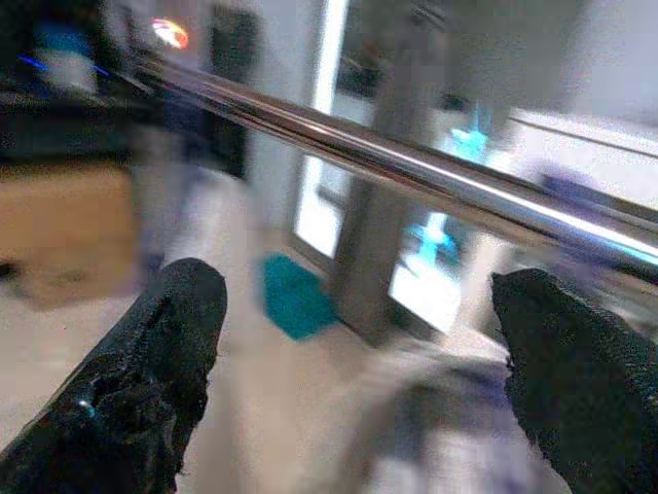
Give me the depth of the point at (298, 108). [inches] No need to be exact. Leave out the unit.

11

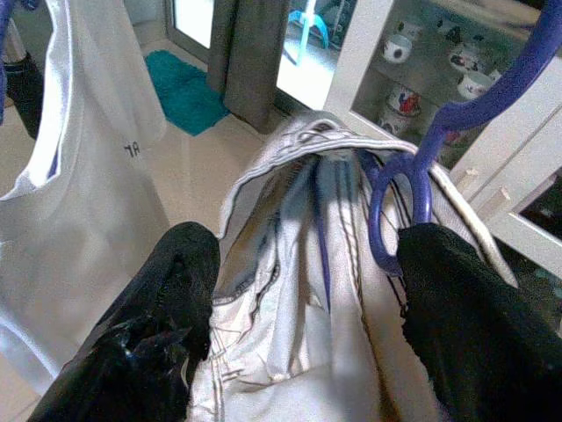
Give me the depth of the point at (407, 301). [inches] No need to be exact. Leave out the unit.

4

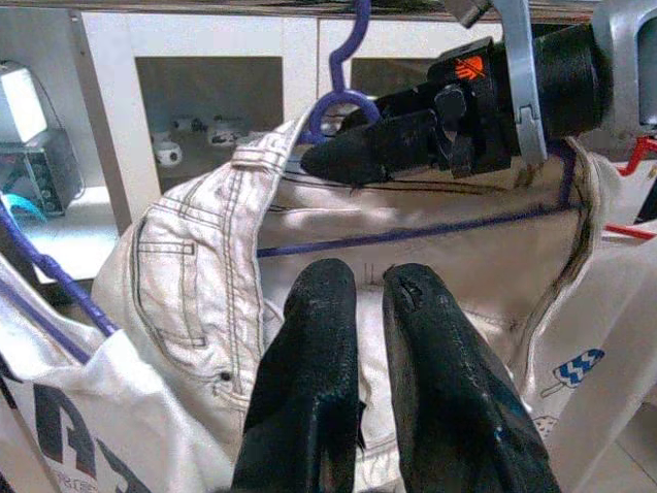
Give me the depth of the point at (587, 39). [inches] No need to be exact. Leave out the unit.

7

